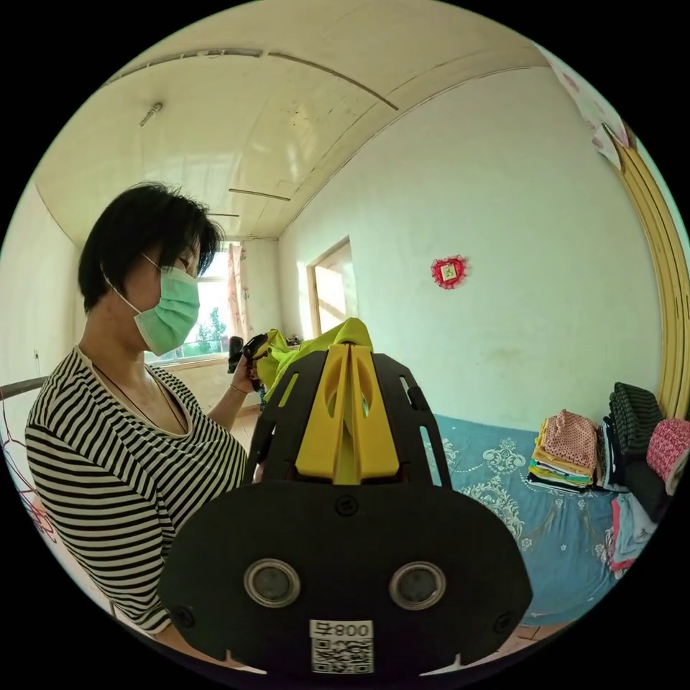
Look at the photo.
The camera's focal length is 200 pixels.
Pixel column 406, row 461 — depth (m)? 0.06
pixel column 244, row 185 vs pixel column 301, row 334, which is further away pixel column 301, row 334
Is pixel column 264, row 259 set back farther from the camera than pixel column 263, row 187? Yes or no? Yes
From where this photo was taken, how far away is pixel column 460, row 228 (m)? 1.24
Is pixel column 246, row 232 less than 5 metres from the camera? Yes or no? Yes
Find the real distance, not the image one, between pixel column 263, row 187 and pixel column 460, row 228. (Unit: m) 2.83
